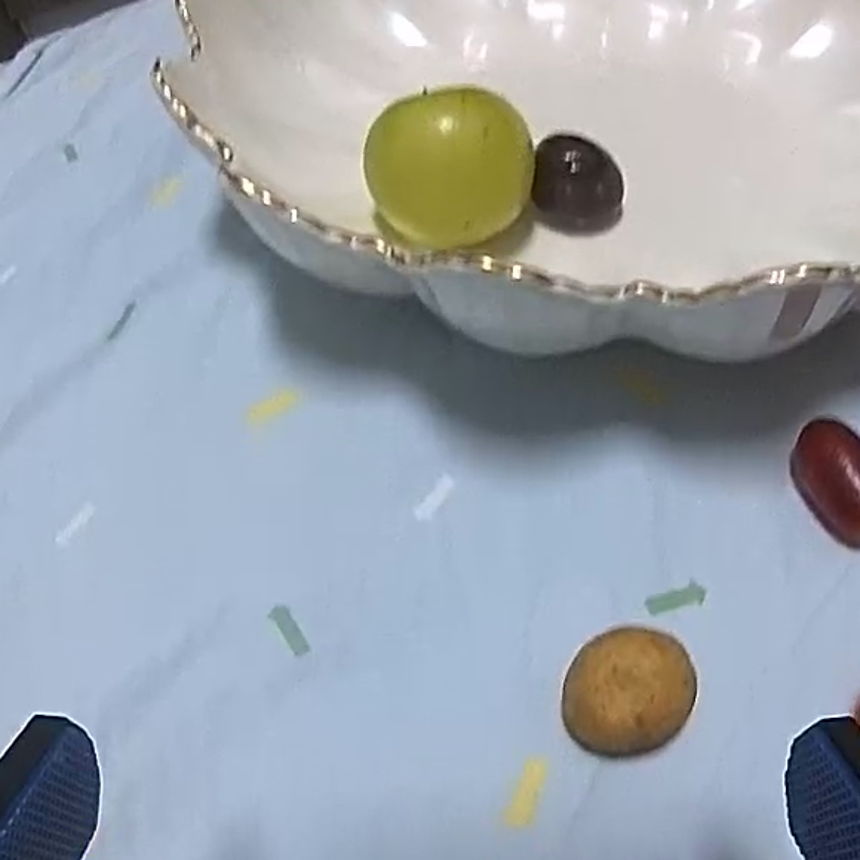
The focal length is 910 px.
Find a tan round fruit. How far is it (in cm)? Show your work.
Pixel: (627, 691)
Edges: (561, 692), (697, 692)
Size in pixels = 697 - 561 = 136 px
Physical size ~ 2.8 cm
Depth = focal length * physical size / size in pixels = 910 * 2.8 / 136 = 18.7 cm
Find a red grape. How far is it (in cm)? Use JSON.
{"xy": [838, 479], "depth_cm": 20.3}
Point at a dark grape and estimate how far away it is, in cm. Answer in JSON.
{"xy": [576, 184], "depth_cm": 25.2}
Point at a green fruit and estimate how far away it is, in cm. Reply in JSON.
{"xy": [448, 166], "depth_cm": 23.3}
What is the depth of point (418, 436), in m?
0.234
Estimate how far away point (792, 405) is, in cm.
22.9
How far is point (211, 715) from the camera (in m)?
0.195
